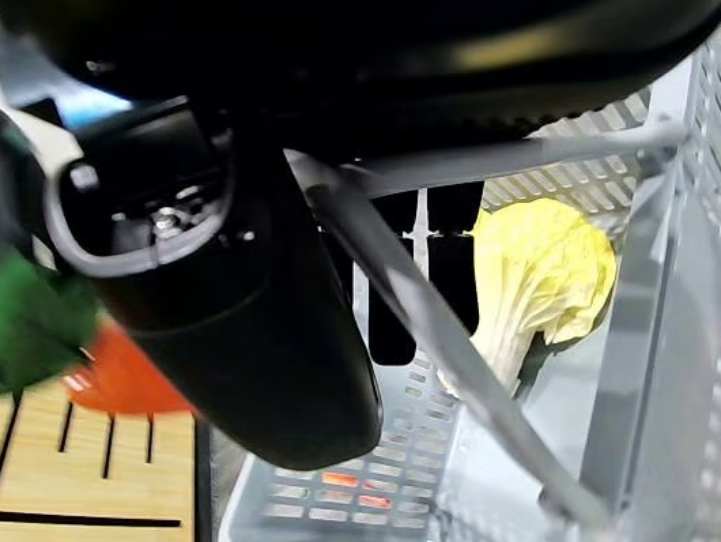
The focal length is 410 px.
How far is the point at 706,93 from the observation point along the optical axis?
20.7 cm

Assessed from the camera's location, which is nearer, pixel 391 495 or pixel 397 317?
pixel 397 317

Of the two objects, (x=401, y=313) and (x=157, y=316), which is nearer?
(x=157, y=316)

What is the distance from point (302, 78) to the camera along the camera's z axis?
0.062m

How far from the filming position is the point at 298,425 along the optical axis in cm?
7.7

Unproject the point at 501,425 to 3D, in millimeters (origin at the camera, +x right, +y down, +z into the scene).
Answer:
(45, 49, 130)

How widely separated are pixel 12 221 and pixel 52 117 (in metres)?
0.092

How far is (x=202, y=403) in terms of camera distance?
0.069 m

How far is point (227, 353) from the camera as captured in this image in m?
0.062

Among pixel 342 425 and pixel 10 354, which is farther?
pixel 10 354

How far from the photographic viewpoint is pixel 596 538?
0.547 ft

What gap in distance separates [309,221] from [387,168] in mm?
31

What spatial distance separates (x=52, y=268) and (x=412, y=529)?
0.321 meters

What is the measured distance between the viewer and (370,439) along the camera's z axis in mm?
91

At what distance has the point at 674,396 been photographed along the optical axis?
0.192 m

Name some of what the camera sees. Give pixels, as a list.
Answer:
- pale yellow leafy cabbage (539, 278)

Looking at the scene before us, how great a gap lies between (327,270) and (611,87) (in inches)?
2.17

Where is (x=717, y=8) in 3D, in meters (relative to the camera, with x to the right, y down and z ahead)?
(0.058, -0.042, 0.066)
